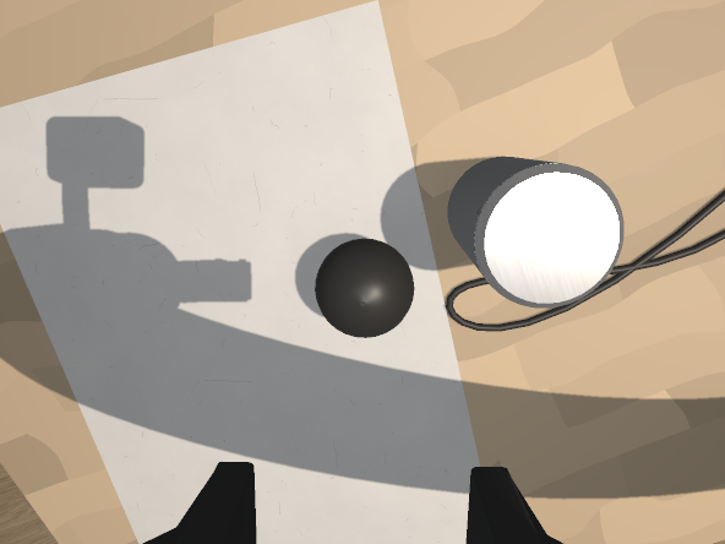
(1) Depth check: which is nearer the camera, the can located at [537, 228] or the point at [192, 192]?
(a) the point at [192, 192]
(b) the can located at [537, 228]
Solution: b
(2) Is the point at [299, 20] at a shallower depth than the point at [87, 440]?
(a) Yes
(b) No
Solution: a
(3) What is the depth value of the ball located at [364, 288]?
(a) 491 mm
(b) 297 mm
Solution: b
